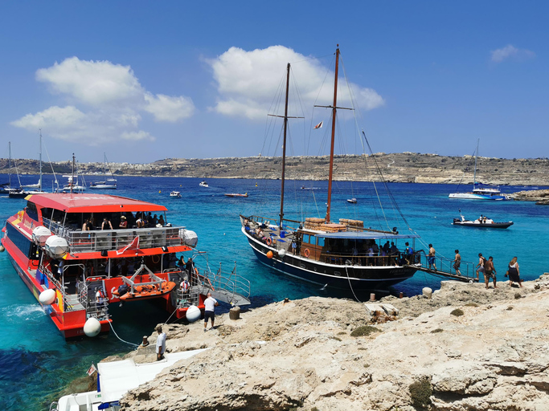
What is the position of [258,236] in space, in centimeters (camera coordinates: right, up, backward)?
(-127, -244, -3194)

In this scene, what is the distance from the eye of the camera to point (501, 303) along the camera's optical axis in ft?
47.1

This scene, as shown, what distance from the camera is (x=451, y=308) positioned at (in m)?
14.7

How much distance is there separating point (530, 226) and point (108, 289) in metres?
60.8

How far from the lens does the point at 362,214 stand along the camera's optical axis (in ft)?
252

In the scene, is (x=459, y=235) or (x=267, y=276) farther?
(x=459, y=235)

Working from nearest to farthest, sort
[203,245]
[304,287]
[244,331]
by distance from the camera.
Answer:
[244,331]
[304,287]
[203,245]

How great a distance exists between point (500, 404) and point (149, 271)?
14134 mm

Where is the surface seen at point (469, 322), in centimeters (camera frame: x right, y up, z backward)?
(593, -358, -1268)

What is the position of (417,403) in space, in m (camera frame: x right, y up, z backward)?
(2.97, -4.13, -8.59)

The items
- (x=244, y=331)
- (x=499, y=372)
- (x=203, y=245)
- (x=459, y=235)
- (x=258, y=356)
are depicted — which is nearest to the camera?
(x=499, y=372)

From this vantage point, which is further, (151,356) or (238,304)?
(238,304)

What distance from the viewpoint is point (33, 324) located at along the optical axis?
18.0 m

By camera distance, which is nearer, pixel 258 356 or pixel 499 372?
pixel 499 372

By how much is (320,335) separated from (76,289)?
36.0 ft

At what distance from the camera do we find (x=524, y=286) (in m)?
19.9

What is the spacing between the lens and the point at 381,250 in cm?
2431

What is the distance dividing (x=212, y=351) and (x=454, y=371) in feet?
20.4

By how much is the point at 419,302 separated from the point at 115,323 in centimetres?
1361

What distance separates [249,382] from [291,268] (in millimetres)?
18199

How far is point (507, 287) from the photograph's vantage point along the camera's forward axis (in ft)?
65.3

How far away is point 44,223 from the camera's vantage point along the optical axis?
2226cm

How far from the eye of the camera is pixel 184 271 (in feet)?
63.5
